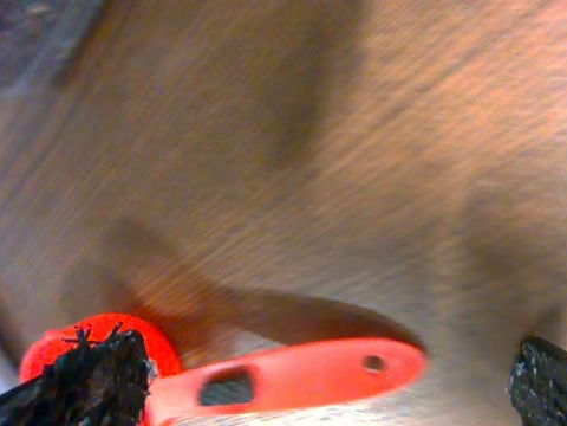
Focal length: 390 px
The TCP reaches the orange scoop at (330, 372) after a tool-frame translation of 0 cm to the left, 2 cm down and 1 cm forward.
